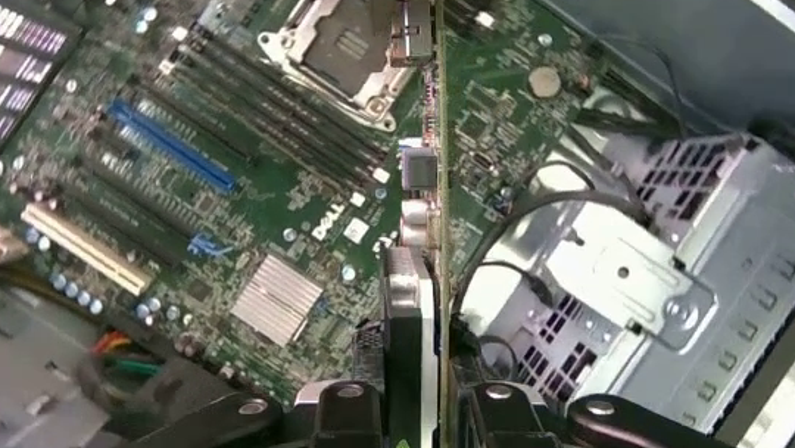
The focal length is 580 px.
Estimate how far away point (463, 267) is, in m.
0.37
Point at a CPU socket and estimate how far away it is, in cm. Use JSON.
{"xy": [326, 49], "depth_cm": 36.4}
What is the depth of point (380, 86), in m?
0.36
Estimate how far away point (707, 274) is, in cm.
29.6
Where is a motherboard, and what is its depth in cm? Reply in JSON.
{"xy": [199, 182], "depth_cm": 36.5}
